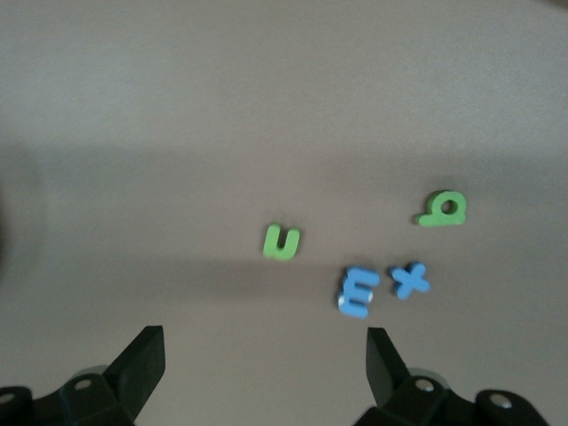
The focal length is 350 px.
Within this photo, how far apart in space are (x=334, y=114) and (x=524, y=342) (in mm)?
232

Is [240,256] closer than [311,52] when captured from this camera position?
No

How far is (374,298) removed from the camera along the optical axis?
263 millimetres

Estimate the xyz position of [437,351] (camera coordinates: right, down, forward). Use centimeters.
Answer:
(12.0, 10.7, 27.3)

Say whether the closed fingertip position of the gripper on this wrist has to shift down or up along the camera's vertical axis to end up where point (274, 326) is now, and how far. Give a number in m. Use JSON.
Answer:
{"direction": "down", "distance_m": 0.024}

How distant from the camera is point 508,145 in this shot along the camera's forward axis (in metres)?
0.234

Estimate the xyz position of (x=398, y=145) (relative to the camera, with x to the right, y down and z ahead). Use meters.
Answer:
(0.077, -0.049, 0.236)

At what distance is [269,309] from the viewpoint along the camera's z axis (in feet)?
0.876

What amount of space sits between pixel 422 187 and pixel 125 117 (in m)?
0.213

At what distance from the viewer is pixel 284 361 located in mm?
278

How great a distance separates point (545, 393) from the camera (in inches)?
11.02

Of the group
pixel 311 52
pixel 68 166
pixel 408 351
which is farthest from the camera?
pixel 408 351

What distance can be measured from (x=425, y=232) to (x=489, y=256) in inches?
2.05

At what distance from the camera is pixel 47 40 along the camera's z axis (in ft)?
0.740

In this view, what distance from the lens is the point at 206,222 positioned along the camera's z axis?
25.2 cm

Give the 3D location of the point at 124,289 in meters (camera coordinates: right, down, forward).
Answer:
(-0.126, 0.057, 0.266)

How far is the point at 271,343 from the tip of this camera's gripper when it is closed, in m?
0.117

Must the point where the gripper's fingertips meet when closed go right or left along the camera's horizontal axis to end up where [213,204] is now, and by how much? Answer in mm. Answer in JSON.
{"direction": "left", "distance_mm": 43}

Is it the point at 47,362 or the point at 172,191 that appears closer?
the point at 172,191

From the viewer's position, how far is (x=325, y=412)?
0.289 metres

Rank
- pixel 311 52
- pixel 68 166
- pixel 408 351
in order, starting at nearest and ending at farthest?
pixel 311 52, pixel 68 166, pixel 408 351

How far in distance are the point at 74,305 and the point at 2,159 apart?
0.394 ft

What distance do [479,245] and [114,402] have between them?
0.816 ft

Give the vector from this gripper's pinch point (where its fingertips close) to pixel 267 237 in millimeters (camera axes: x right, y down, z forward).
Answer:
(-3, -48, 82)

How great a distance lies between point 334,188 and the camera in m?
0.244

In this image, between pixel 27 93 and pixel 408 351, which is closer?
pixel 27 93

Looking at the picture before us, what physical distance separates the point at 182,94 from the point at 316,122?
9.2 centimetres
